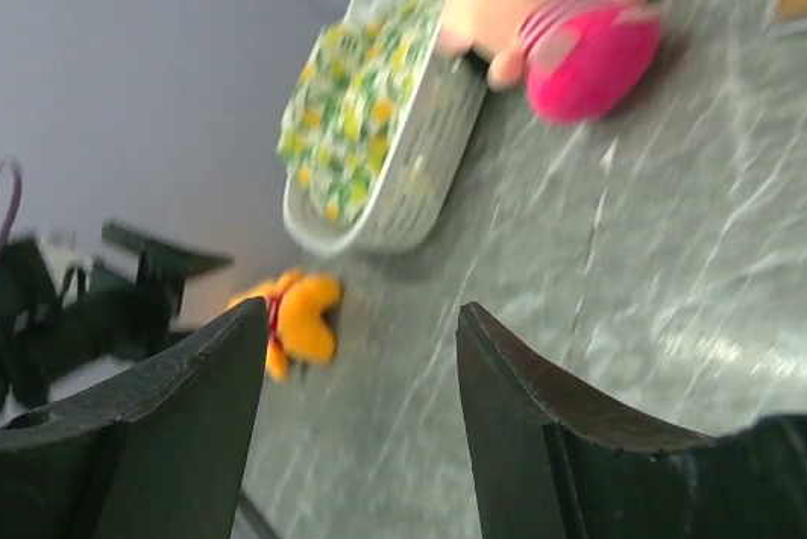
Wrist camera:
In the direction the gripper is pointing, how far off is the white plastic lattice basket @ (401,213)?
approx. 28.0 centimeters
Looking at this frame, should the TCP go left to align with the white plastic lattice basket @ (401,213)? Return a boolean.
false
